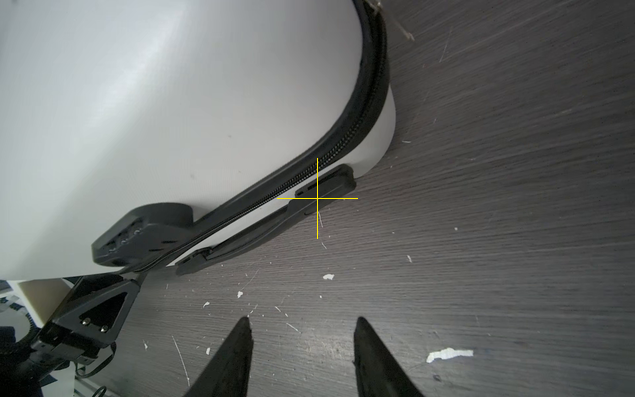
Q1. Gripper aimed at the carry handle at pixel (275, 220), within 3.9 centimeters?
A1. Yep.

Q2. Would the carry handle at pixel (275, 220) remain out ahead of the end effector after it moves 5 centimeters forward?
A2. Yep.

